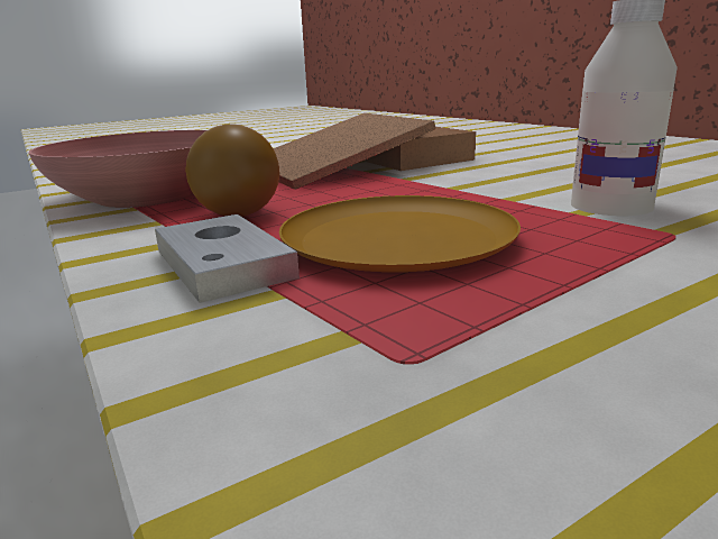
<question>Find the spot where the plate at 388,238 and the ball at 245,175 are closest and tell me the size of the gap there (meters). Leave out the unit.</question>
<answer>0.03</answer>
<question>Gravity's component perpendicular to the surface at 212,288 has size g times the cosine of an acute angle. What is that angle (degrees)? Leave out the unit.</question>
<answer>90</answer>
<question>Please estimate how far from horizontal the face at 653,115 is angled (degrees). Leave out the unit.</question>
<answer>90</answer>
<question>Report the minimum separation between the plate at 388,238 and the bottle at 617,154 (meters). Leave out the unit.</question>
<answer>0.07</answer>
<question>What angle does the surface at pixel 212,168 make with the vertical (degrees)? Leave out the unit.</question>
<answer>13</answer>
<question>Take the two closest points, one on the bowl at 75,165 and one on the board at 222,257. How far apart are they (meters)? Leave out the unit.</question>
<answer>0.09</answer>
